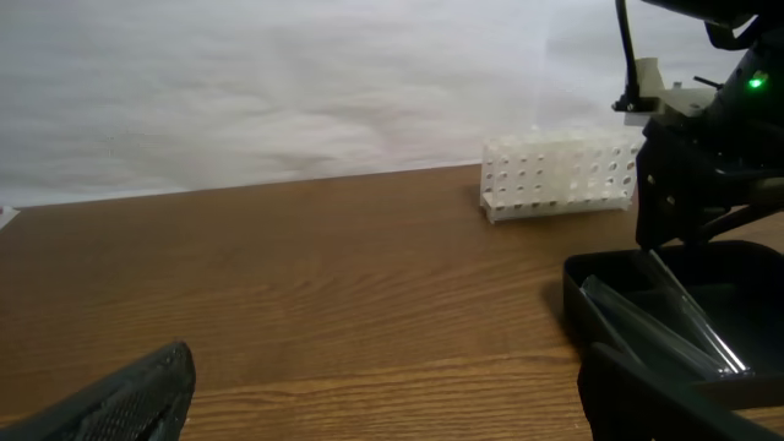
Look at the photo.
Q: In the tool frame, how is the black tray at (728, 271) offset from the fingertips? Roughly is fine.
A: right by 30 cm, down by 13 cm, forward by 25 cm
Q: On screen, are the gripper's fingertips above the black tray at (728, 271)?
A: no
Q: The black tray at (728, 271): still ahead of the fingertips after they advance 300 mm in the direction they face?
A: no
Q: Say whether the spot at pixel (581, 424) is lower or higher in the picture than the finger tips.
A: lower
